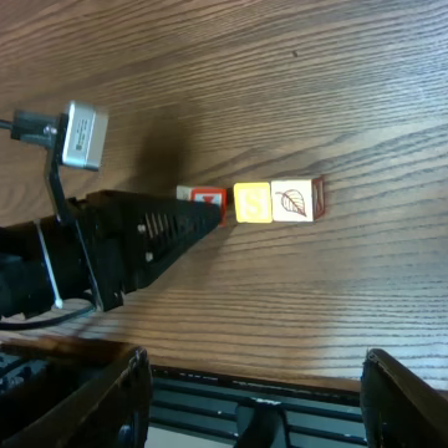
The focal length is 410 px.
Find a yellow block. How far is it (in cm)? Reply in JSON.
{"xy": [253, 193], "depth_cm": 29.8}
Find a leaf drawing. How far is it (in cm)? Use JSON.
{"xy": [291, 200], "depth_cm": 28.5}
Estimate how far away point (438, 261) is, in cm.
27.9
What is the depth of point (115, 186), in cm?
39.9
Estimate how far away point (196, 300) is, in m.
0.382
